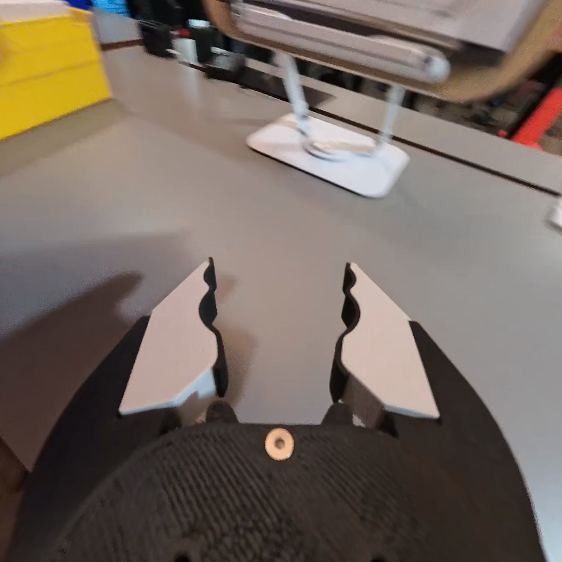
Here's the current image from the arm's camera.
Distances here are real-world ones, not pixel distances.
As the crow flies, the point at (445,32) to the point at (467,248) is 20.2 cm.
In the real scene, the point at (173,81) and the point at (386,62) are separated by 48.3 cm, point to point.
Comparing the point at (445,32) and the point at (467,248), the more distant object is the point at (467,248).
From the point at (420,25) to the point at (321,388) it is 30.1 cm.
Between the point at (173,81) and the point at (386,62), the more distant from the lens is the point at (173,81).
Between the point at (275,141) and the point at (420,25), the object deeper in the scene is the point at (275,141).
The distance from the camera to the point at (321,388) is 17.4 cm.
